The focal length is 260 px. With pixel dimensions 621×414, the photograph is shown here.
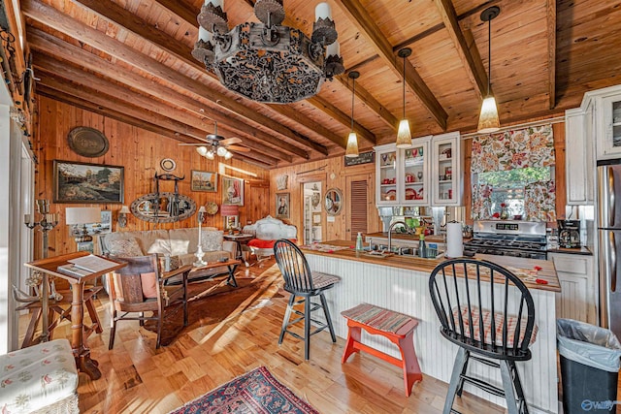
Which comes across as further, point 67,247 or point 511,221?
point 67,247

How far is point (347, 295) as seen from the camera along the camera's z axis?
2.52 m

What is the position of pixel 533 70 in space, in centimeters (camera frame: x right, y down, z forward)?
(257, -158, 294)

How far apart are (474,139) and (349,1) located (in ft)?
9.29

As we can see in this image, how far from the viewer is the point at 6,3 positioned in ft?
6.48

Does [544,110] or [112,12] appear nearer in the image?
[112,12]

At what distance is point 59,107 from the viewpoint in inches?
176

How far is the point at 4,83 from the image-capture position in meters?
1.76

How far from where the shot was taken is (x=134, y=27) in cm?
253

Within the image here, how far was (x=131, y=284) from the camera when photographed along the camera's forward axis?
94.7 inches

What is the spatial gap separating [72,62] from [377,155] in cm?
482

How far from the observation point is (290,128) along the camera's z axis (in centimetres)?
519

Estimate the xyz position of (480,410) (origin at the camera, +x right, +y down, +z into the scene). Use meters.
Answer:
(1.11, 1.33, 1.66)

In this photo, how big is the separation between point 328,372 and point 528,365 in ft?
4.38

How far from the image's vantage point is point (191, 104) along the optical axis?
416cm

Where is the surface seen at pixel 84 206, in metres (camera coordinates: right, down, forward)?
(-4.14, -0.02, 4.68)

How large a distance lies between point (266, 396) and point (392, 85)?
3653 mm

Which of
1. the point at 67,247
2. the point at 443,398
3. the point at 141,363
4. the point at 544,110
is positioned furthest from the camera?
the point at 67,247

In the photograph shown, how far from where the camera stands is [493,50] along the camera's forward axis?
8.82 ft

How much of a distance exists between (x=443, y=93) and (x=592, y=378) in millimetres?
3346

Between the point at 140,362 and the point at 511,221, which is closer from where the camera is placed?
the point at 140,362

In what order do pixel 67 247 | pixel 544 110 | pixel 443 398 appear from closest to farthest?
pixel 443 398, pixel 544 110, pixel 67 247

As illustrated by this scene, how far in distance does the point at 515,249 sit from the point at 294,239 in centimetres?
475
